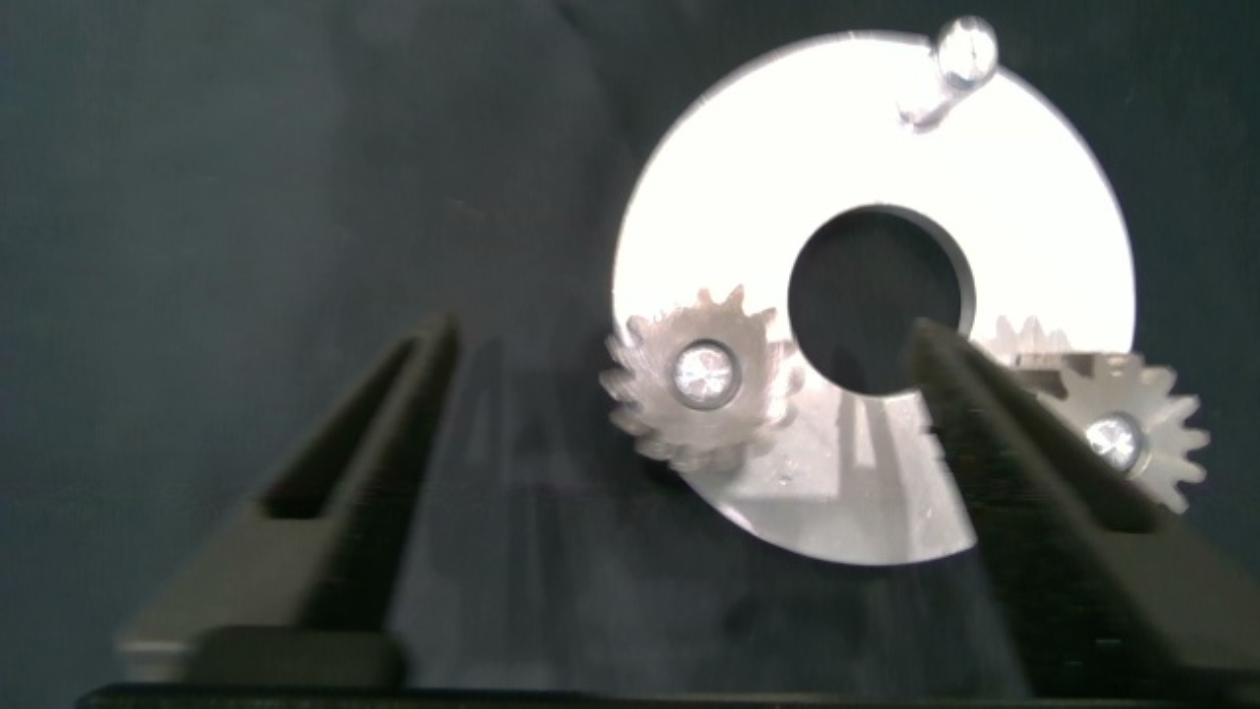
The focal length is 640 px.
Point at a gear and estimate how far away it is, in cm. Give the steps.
Location: (701, 385)
Edge pixels: (674, 309), (735, 465)
Size in pixels = sqrt((735 - 674)^2 + (465 - 309)^2) = 168 px
Real size ≈ 4.0 cm
Depth = focal length * real size / size in pixels = 640 * 4.0 / 168 = 15.2 cm
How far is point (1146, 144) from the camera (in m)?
0.180
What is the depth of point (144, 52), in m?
0.169
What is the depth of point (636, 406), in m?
0.144
